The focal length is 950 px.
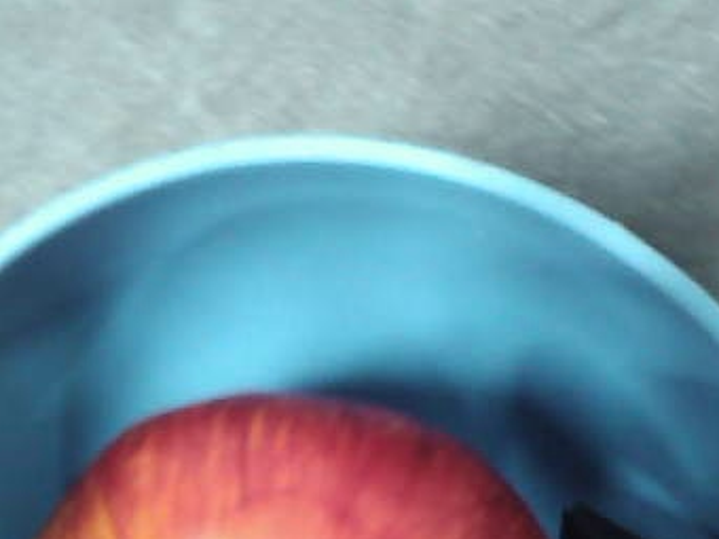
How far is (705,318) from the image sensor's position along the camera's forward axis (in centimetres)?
10.2

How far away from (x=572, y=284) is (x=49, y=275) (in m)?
0.06

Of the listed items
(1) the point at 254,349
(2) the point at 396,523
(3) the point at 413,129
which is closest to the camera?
(2) the point at 396,523

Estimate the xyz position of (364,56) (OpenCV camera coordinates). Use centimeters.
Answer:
(0.1, -3.8, 17.1)

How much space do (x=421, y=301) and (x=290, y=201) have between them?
0.097 feet

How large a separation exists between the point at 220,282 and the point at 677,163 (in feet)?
0.27

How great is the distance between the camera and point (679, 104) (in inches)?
6.62

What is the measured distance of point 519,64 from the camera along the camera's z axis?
0.17 meters

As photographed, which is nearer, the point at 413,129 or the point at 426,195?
the point at 426,195

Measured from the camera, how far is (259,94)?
6.70 inches

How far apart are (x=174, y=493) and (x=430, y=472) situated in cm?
2.6

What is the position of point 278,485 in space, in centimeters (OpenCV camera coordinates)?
(-0.8, 2.2, 9.4)

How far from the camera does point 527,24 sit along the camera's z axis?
17.1cm

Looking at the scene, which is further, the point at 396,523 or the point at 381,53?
the point at 381,53

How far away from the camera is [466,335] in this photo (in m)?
0.14

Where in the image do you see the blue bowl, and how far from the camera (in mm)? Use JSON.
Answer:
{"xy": [256, 263], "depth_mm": 134}

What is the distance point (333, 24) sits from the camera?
17.2cm

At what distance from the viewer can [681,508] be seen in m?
0.12
